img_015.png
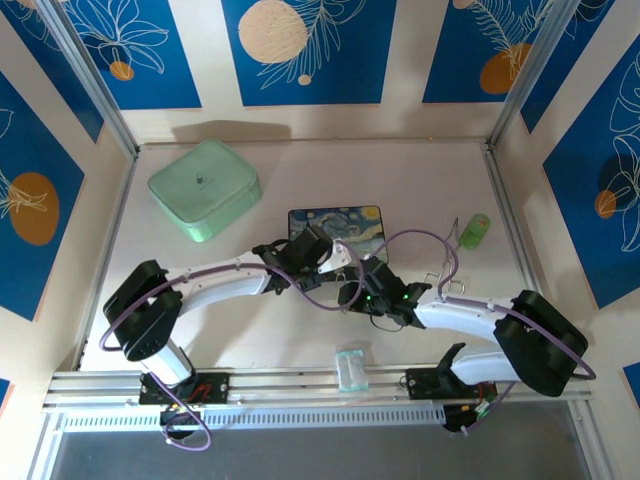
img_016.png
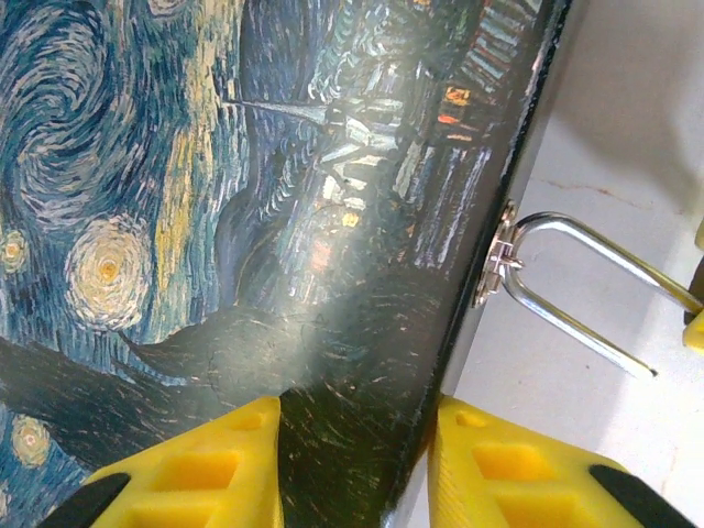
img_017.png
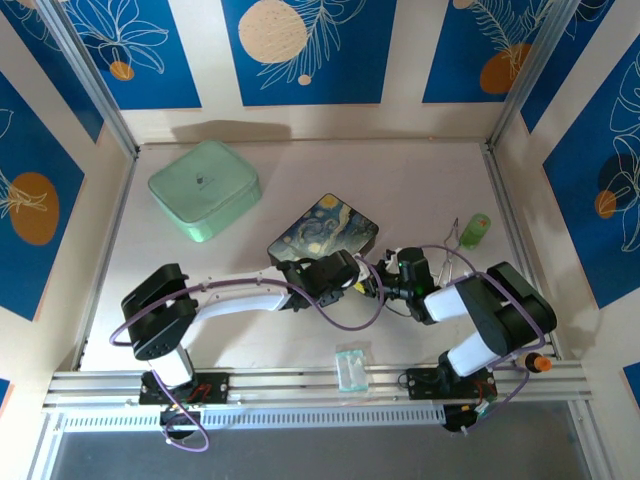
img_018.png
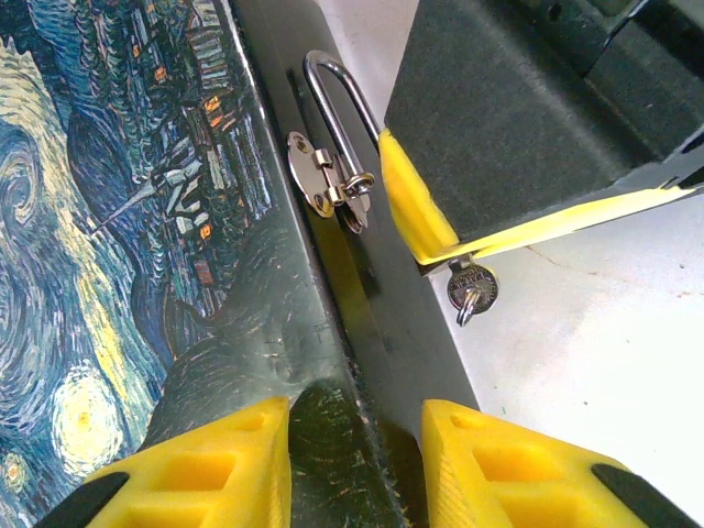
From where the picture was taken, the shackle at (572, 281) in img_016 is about 15 cm away.
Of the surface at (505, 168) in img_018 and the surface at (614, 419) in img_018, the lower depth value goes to the surface at (505, 168) in img_018.
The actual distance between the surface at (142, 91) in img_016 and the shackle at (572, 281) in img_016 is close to 14 cm.
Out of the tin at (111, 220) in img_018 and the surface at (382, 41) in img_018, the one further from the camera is the surface at (382, 41) in img_018.
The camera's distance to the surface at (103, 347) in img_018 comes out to 13 cm.
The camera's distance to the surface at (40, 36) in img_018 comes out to 14 cm.
